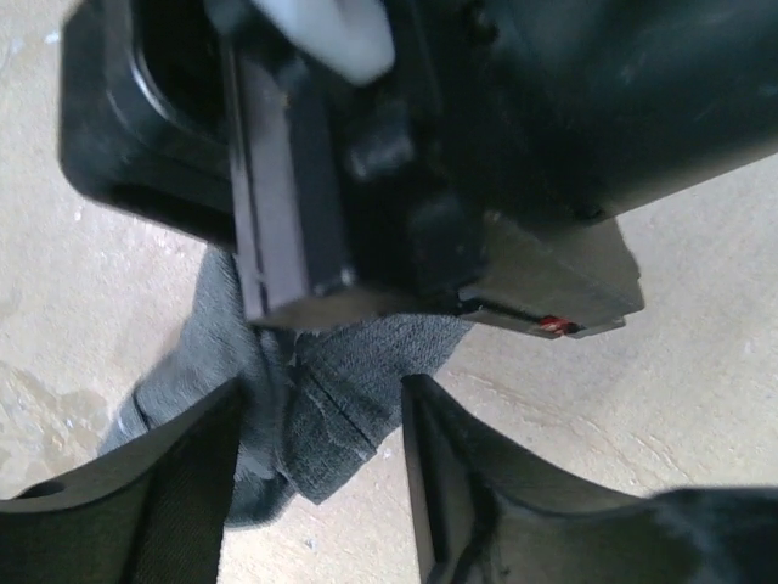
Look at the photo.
How far forward is the cloth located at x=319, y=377, measured from the fingertips along where the gripper points?
0.2 in
